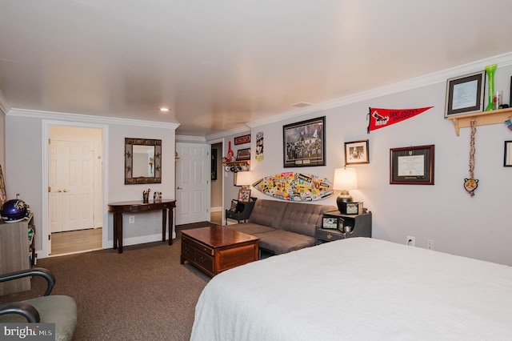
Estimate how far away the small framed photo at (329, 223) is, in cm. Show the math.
Edge pixels: (322, 223), (337, 223)
Real size ≈ 19.2 cm
Size in the image = 337 − 322 = 15 px
Focal length ≈ 280 px
Depth = focal length × real size / size in the image = 280 × 19.2 / 15 = 358.4 cm
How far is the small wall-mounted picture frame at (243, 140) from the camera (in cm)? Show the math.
Edge pixels: (233, 141), (250, 138)
Real size ≈ 36.0 cm
Size in the image = √((250 − 233)² + (141 − 138)²) = 17 px
Depth = focal length × real size / size in the image = 280 × 36.0 / 17 = 592.9 cm
